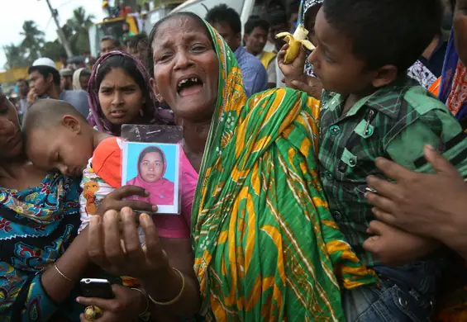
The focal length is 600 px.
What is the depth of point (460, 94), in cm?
94.6
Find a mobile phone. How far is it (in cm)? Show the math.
Location: (96, 288)
Opposite edges: (79, 283), (112, 291)
Span in pixels = sqrt((112 - 79)^2 + (291 - 283)^2) = 34 px
Physical span: about 5.3 cm
Depth = focal length * physical span / span in pixels = 600 * 5.3 / 34 = 93.5 cm
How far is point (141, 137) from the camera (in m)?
0.899
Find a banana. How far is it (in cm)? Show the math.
Location: (295, 43)
Opposite edges: (284, 63), (304, 27)
Span in pixels = sqrt((304 - 284)^2 + (63 - 27)^2) = 41 px
Physical span: about 7.7 cm
Depth = focal length * physical span / span in pixels = 600 * 7.7 / 41 = 112.7 cm
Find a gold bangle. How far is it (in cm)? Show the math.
Location: (176, 297)
Opposite edges: (160, 305), (184, 276)
Span in pixels = sqrt((184 - 160)^2 + (305 - 276)^2) = 38 px
Physical span: about 5.7 cm
Depth = focal length * physical span / span in pixels = 600 * 5.7 / 38 = 90.0 cm
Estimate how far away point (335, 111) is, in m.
0.942
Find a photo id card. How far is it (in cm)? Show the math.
Location: (154, 173)
Opposite edges: (135, 142), (178, 213)
Span in pixels = sqrt((178 - 135)^2 + (213 - 142)^2) = 83 px
Physical span: about 12.3 cm
Depth = focal length * physical span / span in pixels = 600 * 12.3 / 83 = 88.9 cm
